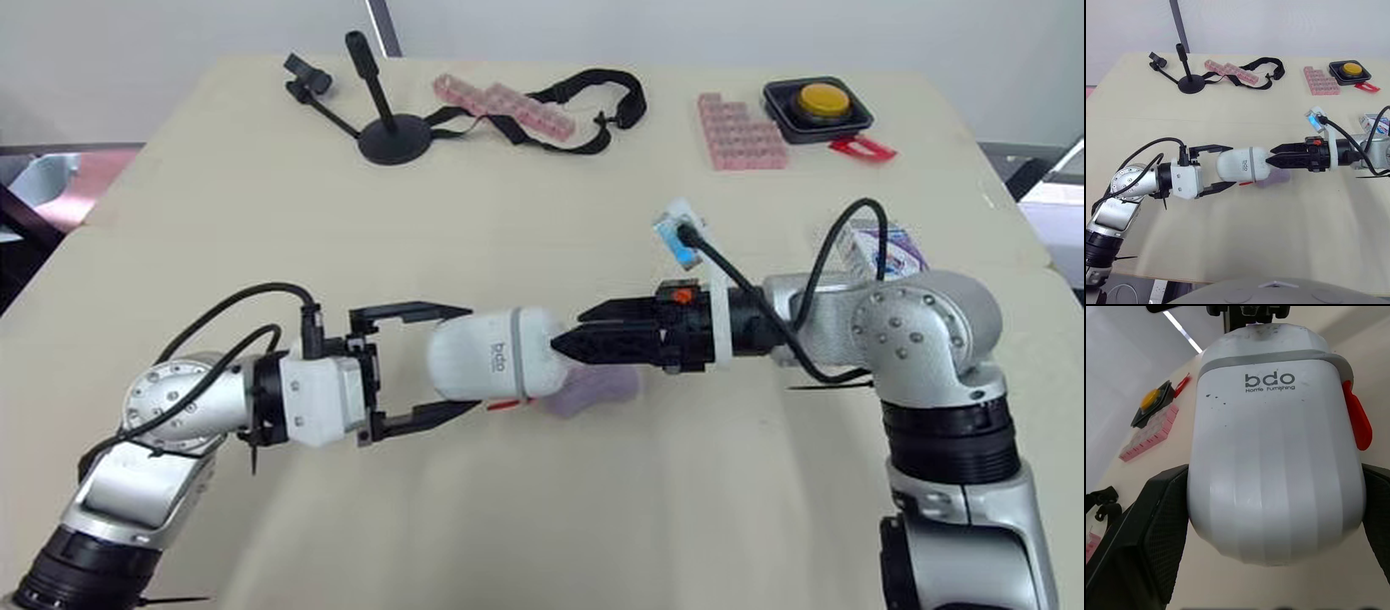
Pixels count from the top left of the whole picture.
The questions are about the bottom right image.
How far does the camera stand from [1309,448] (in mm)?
78

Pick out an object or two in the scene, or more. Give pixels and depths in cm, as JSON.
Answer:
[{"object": "red latch", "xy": [1358, 422], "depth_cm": 11.5}]

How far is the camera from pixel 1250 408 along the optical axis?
9.0 centimetres

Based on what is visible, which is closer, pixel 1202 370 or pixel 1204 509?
pixel 1204 509

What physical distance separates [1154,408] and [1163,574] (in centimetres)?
53.9

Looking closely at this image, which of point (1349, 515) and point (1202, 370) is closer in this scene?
point (1349, 515)

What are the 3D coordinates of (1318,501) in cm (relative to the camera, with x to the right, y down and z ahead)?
(2.3, 1.2, 7.0)

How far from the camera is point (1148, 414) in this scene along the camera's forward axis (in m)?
0.57

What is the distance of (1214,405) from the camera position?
9.7cm

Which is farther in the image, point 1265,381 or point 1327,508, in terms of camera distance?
point 1265,381

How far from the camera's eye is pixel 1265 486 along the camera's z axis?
74mm

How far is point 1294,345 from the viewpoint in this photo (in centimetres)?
10.5

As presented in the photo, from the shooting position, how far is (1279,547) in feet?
0.23

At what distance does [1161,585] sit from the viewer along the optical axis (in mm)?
67

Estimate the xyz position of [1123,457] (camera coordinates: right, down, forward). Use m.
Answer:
(-0.248, -0.001, 0.550)

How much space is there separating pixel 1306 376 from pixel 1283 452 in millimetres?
36

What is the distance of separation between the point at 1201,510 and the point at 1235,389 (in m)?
0.05

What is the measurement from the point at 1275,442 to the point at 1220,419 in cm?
2.3
